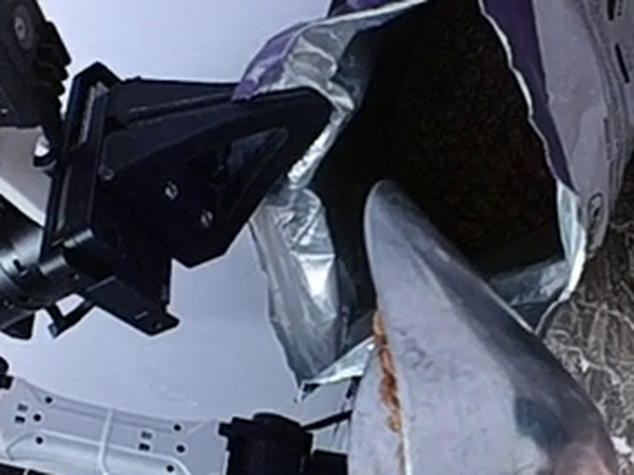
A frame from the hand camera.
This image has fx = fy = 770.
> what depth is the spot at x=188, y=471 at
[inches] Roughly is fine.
Close to 23 in.
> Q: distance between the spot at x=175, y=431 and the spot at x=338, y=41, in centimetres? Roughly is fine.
They're about 43 cm apart.
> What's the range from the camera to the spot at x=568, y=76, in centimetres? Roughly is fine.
Looks like 24 cm.
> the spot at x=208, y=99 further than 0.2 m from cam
yes
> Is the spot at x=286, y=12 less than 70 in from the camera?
yes
